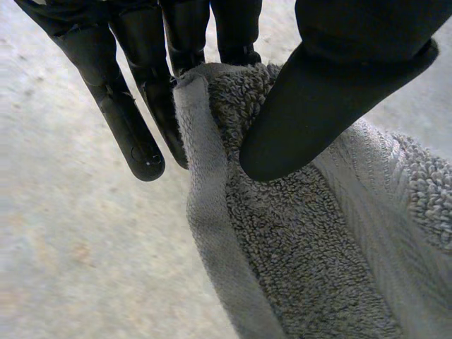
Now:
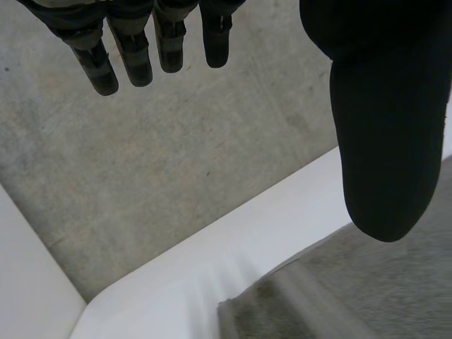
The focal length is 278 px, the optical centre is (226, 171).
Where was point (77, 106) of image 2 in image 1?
[35, 318]
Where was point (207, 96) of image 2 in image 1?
[176, 280]
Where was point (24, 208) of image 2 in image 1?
out of view
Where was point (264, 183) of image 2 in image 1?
out of view
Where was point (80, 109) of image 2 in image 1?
[38, 321]
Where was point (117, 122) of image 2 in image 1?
[80, 327]
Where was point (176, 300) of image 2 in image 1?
out of view
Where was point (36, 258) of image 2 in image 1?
out of view
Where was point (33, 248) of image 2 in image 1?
out of view
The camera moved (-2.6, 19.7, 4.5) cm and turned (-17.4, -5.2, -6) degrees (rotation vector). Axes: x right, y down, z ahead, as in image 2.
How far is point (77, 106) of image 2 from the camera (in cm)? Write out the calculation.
In image 1: (35, 318)
Lens distortion: small
Corrected for the turn = (35, 318) rotated by (17.4, 5.2, 6) degrees = (77, 202)
Shift in y = 202 - 106 = 96 px
Pixels from centre = 202 - 171 = 31 px
Depth = (focal length * move down - pixels from centre * move ahead) / shift = (278 * 19.7 - 31 * 4.5) / 96 = (5476.6 - 139.5) / 96 = 5337.1 / 96 = 55.6 cm
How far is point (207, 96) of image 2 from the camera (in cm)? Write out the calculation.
In image 1: (176, 280)
Lens distortion: small
Corrected for the turn = (176, 280) rotated by (17.4, 5.2, 6) degrees = (198, 186)
Shift in y = 186 - 96 = 90 px
Pixels from centre = 186 - 171 = 15 px
Depth = (focal length * move down - pixels from centre * move ahead) / shift = (278 * 19.7 - 15 * 4.5) / 90 = (5476.6 - 67.5) / 90 = 5409.1 / 90 = 60.1 cm
